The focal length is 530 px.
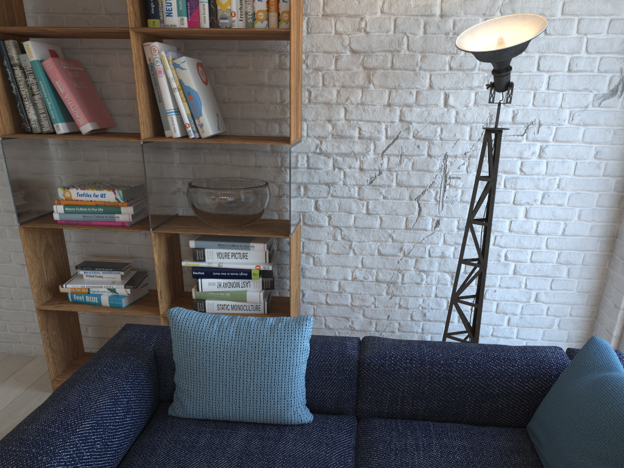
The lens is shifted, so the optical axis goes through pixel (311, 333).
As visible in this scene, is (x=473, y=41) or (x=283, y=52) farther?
(x=283, y=52)

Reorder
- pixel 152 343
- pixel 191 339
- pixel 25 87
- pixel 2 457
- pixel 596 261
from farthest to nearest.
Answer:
1. pixel 596 261
2. pixel 25 87
3. pixel 152 343
4. pixel 191 339
5. pixel 2 457

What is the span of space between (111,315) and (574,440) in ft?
8.42

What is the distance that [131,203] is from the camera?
102 inches

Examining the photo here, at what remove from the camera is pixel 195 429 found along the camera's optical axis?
1.90 meters

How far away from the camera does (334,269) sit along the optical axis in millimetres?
2895

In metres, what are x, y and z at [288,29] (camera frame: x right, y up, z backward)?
(-0.09, 1.19, -2.09)

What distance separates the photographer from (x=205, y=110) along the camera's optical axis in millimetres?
2324

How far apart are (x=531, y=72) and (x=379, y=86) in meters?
0.69

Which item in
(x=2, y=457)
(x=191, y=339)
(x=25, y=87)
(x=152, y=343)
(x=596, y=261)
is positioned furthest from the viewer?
(x=596, y=261)

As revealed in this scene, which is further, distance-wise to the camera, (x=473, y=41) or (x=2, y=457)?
(x=473, y=41)

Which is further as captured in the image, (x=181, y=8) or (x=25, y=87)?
(x=25, y=87)

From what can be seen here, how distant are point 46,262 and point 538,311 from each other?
262 cm

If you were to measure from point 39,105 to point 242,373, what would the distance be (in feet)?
5.33

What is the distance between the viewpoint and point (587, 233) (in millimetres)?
2680

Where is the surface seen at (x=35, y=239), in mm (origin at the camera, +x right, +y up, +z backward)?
(-1387, 467, -2661)

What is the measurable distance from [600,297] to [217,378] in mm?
2098

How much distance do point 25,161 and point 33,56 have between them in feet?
1.58

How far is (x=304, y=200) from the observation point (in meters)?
2.76

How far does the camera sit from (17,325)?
3.25 m

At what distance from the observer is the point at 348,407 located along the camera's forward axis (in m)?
2.06

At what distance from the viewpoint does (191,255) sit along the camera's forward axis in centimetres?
269

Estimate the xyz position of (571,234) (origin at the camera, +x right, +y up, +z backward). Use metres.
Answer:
(1.32, 0.50, -2.69)
